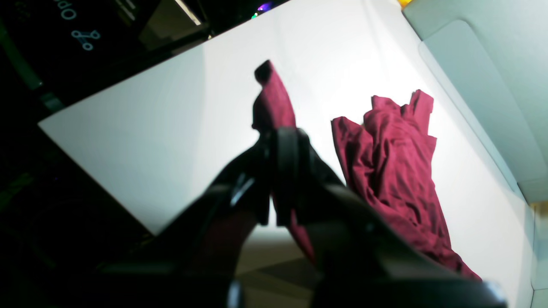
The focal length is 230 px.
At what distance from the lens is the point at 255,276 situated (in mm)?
260

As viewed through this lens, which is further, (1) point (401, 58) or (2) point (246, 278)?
(1) point (401, 58)

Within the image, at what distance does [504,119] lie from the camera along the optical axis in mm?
652

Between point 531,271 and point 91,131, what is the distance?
989mm

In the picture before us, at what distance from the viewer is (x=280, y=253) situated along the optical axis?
11.15 inches

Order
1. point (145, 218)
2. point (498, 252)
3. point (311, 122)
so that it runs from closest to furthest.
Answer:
1. point (145, 218)
2. point (311, 122)
3. point (498, 252)

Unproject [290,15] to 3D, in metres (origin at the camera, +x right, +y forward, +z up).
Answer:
(0.022, 0.431, 0.262)

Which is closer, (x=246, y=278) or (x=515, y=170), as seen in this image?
(x=246, y=278)

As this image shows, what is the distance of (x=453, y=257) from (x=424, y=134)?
0.843 feet

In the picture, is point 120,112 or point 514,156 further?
point 514,156

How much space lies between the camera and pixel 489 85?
2.062 ft

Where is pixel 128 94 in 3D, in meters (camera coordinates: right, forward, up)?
(-0.165, 0.254, 0.068)

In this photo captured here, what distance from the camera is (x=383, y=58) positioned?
21.58 inches

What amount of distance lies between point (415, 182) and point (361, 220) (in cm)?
46.0

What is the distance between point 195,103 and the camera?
0.289 meters

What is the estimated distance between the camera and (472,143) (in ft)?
2.117

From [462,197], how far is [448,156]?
0.100 meters

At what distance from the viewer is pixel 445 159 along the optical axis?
54.5cm

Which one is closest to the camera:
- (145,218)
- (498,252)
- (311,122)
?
(145,218)

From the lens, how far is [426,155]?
1.652ft

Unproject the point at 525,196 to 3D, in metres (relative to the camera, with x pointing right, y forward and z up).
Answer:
(0.796, 0.734, -0.128)

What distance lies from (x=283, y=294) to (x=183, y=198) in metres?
0.159

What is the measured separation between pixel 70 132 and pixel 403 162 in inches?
19.68
